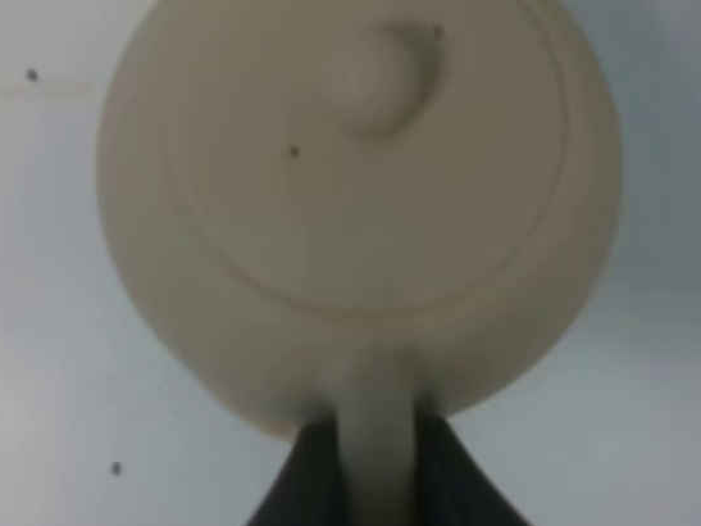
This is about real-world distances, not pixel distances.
distance from the spot at [651, 177] to the spot at [565, 406] is roughly 0.074m
The distance between the lens and the spot at [651, 177] is 0.236m.
The spot at [565, 406] appears at a camera distance of 0.241m.
The distance between the lens and the spot at [37, 94] is 0.234m.
The z-distance from the camera to the spot at [660, 193] is 0.237m.
